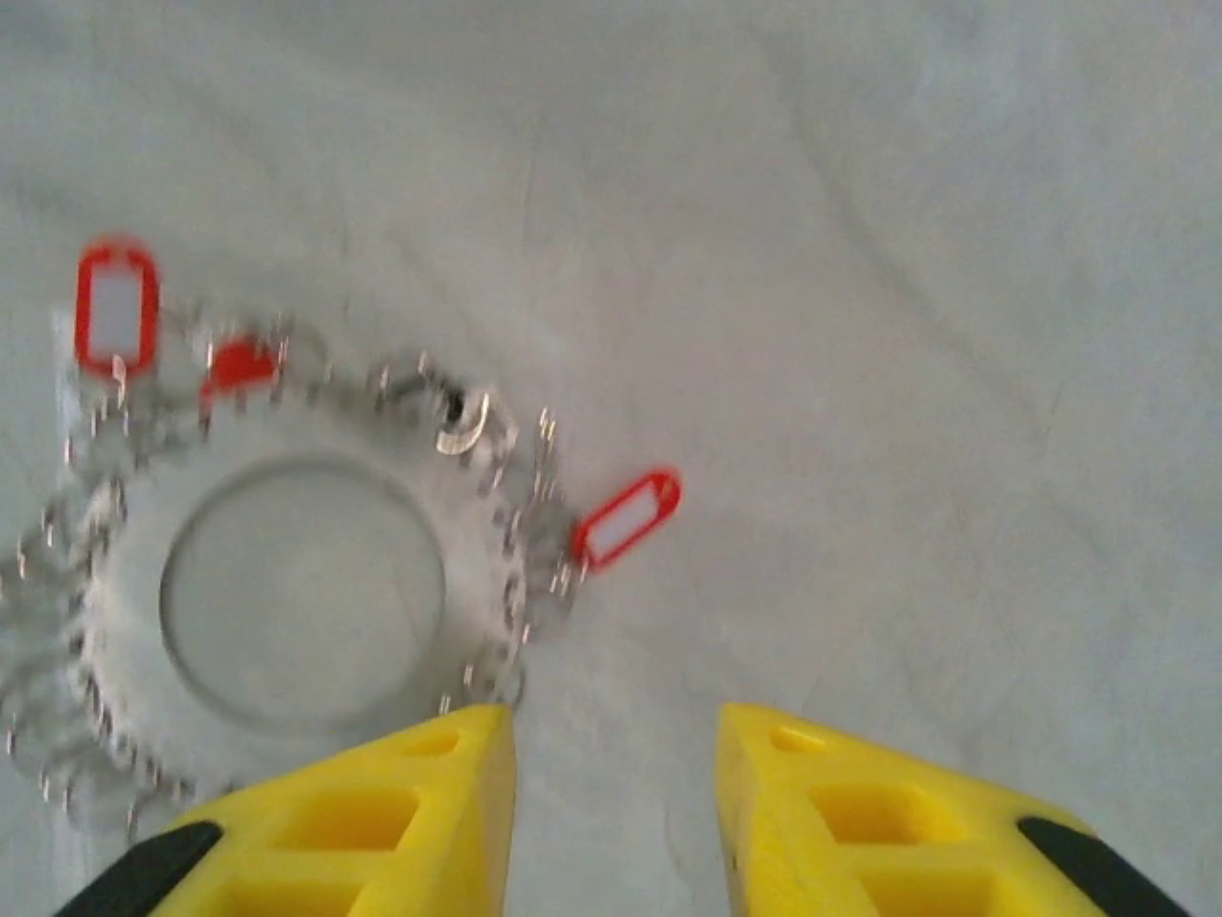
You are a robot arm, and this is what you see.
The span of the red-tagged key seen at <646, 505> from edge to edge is 1.7 cm.
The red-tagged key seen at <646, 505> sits 27.5 cm from the camera.
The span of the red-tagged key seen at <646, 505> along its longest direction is 4.8 cm.
